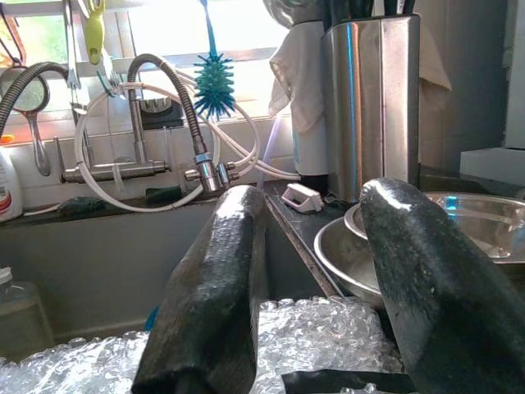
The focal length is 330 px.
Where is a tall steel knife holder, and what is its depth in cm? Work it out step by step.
Pixel: (371, 61)
Endpoints: (325, 111), (417, 107)
Size in the image = √((417 - 325)² + (111 - 107)²) = 92 px
Physical size ≈ 11.9 cm
Distance from the camera = focal length × physical size / size in the image = 330 × 11.9 / 92 = 42.7 cm
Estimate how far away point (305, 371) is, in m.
0.148
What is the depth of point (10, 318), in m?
0.510
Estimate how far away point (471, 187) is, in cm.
48.3
